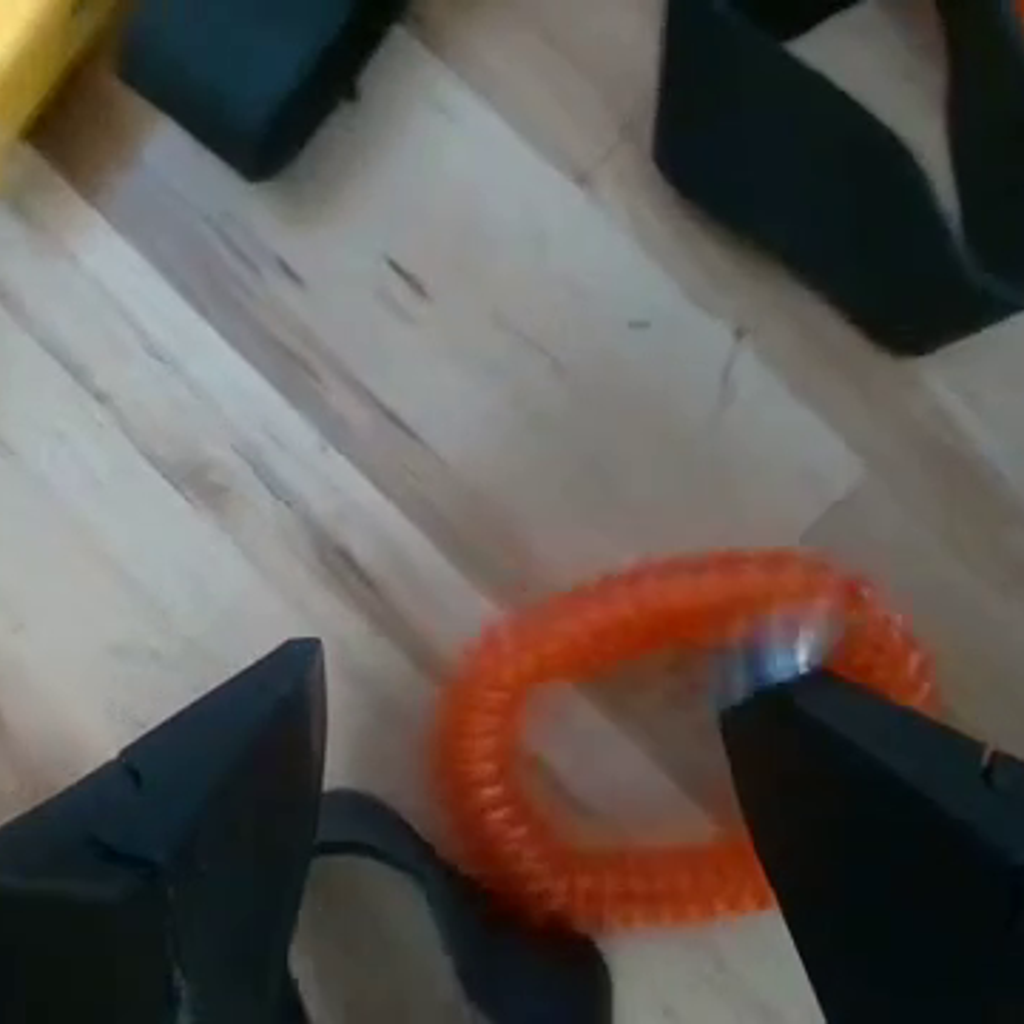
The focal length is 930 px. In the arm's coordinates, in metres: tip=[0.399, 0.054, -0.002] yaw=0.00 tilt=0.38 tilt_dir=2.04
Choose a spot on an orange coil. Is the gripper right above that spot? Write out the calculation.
Orange coil: pixel (684, 601)
Where the gripper would land: (544, 666)
Offset right in the image ≈ 0.016 m
Offset up in the image ≈ 0.008 m
Image right, in the arm's axes = (cos(yaw), sin(yaw)) = (cos(0.00), sin(0.00)) = (1.000, 0.000)
Image up, in the arm's axes = (-sin(yaw), cos(yaw)) = (0.000, 1.000)
Move = offset right × image right + offset up × image up = 0.016 × (1.000, 0.000) + 0.008 × (0.000, 1.000) = (0.016, 0.008) m
Goal = tip + move = (0.399, 0.054) + (0.016, 0.008) = (0.415, 0.062) m
Length of the move = √(0.016² + 0.008²) = 0.018 m
Lined up (within 0.02 m)? 0.018 < 0.02, so yes
